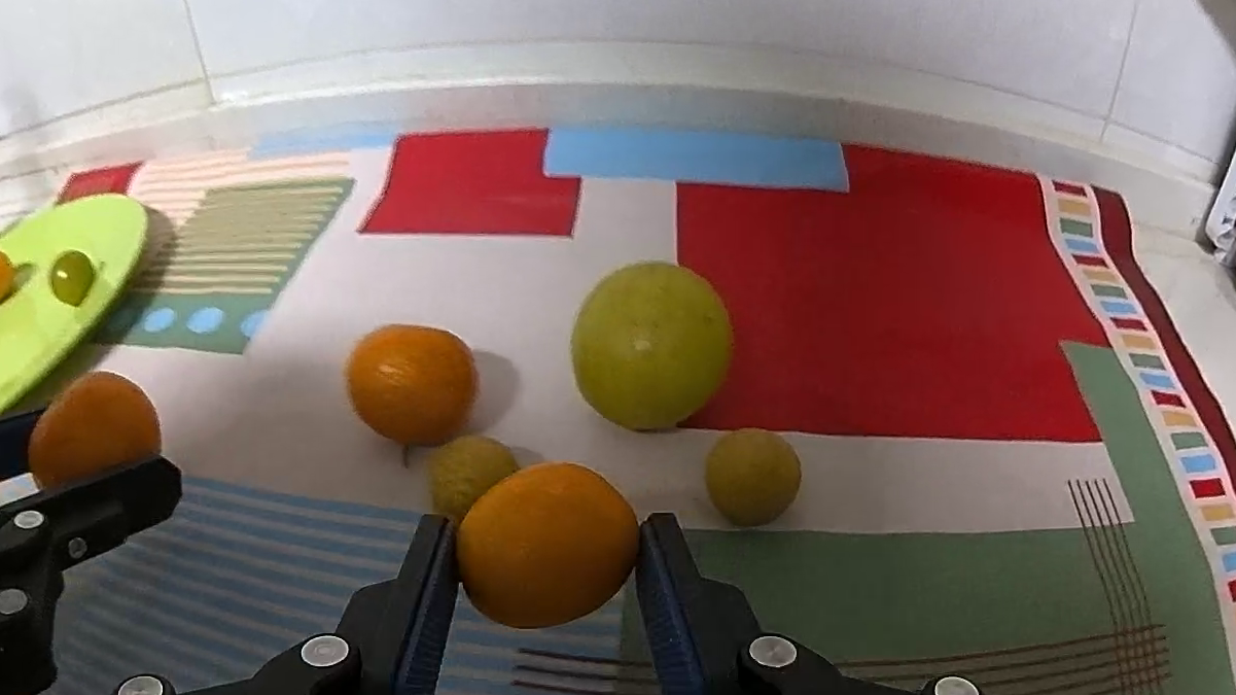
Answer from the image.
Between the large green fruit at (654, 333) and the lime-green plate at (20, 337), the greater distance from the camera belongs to the lime-green plate.
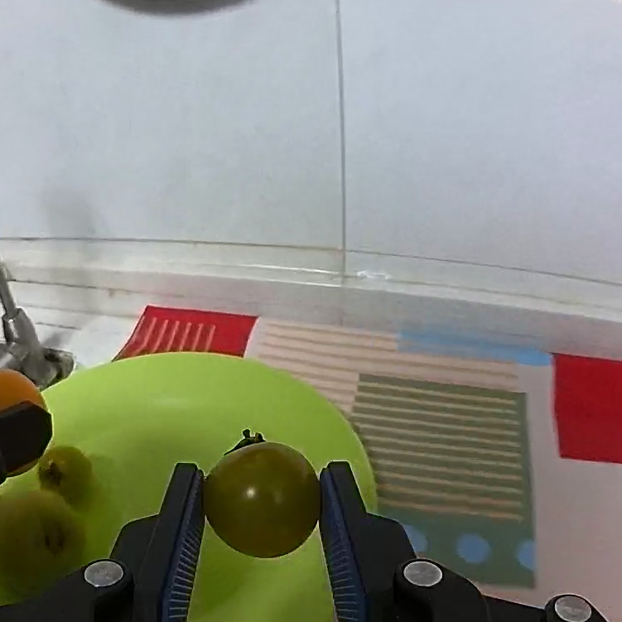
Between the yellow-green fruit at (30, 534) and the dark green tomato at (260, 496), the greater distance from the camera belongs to the yellow-green fruit.
